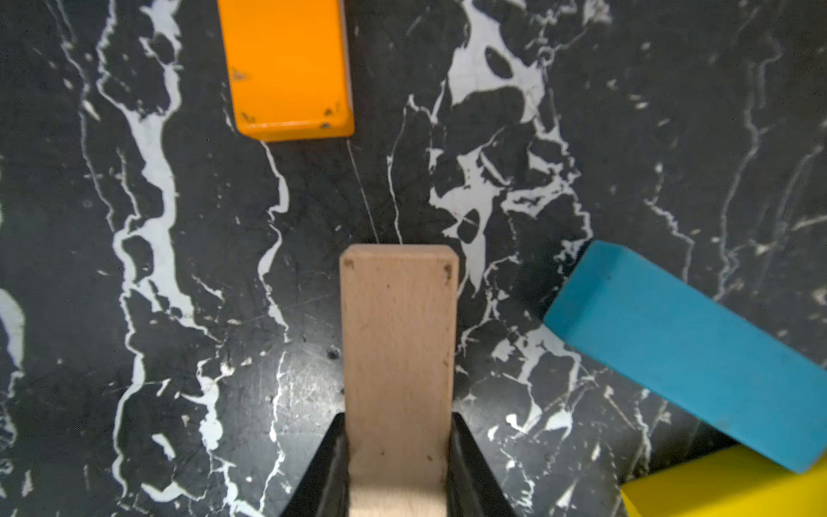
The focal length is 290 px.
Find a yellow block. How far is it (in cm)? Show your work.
Location: (285, 38)
Opposite edges: (228, 72), (347, 62)
Span in the image = √((347 - 228)² + (72 - 62)²) = 119 px
Real span ≈ 2.9 cm
Depth = focal length × real span / span in the image = 290 × 2.9 / 119 = 7.1 cm
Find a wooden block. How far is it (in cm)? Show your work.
Location: (397, 281)
Opposite edges: (344, 380), (452, 380)
Span in the image = 452 - 344 = 108 px
Real span ≈ 2.8 cm
Depth = focal length × real span / span in the image = 290 × 2.8 / 108 = 7.5 cm
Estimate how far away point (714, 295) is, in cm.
9.5
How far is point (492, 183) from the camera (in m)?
0.09
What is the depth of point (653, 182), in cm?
8.8
